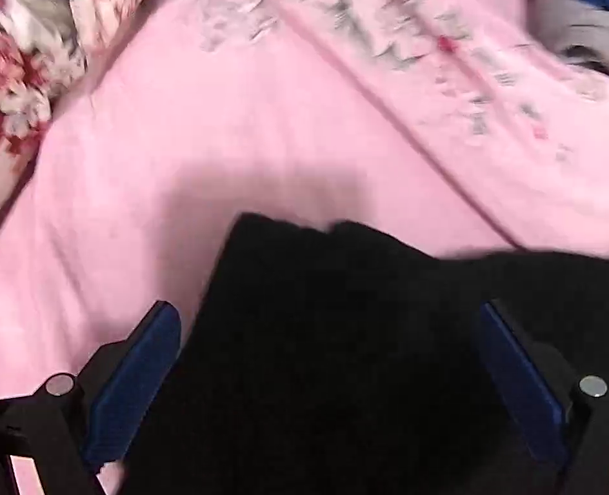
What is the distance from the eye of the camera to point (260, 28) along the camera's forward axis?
0.22m

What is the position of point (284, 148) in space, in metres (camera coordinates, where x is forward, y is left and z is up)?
(0.195, 0.010, 0.049)

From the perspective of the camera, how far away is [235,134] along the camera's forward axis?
0.633 ft

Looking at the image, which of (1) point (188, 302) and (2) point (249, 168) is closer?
(1) point (188, 302)

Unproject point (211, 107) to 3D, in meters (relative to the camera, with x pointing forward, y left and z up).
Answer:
(0.196, 0.050, 0.073)

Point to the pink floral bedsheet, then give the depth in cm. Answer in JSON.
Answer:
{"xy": [262, 121], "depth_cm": 19.8}

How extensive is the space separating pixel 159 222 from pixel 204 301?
0.04 meters

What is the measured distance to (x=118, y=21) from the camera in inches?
7.10

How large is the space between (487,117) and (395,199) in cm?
9.7

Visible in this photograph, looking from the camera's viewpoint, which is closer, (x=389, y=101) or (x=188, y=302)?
(x=188, y=302)

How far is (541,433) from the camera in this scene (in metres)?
0.06

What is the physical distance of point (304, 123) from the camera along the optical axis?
202mm

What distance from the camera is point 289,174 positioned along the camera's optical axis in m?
0.19

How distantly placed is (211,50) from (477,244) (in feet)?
0.61

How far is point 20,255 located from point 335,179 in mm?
161

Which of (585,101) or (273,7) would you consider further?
(585,101)

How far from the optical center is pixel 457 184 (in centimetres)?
20.6

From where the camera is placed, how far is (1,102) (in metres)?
0.12
